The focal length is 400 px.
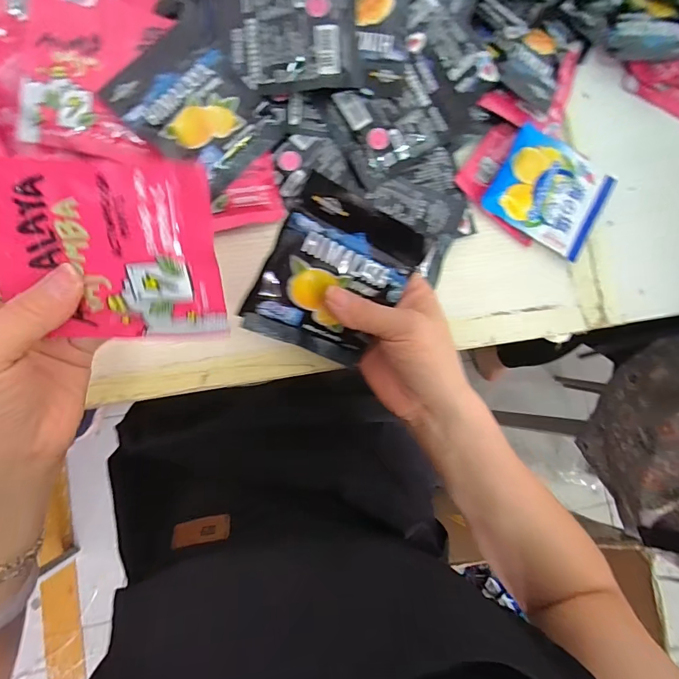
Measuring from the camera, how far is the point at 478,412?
26.8 centimetres

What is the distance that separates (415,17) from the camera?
1.046 feet

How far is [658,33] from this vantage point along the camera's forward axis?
38.2 cm

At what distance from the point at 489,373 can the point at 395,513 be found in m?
0.710

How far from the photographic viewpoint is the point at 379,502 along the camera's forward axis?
391 mm

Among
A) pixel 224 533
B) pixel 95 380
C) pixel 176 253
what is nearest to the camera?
pixel 176 253

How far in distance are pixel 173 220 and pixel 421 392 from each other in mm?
168

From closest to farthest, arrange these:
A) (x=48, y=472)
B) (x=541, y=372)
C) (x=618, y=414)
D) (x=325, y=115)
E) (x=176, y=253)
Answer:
(x=176, y=253), (x=48, y=472), (x=325, y=115), (x=618, y=414), (x=541, y=372)

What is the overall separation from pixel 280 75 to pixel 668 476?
66.3 centimetres

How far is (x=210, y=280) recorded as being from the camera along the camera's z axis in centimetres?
20.0

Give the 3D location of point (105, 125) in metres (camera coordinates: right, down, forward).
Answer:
(-0.169, -0.155, 0.291)

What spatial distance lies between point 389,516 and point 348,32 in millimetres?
417

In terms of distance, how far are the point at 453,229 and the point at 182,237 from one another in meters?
0.231

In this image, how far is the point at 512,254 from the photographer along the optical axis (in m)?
0.355

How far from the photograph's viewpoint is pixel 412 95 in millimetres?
326

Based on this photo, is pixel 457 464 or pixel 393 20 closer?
pixel 457 464

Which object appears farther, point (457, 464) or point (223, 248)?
point (223, 248)

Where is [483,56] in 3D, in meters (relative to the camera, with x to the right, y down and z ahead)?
(0.117, -0.230, 0.327)

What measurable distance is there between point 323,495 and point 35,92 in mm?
380

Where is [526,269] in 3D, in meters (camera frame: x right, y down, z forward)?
(0.166, -0.062, 0.357)

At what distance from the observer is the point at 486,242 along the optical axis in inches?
13.74

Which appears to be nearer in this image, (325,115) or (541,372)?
(325,115)

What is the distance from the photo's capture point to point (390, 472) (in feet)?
1.314
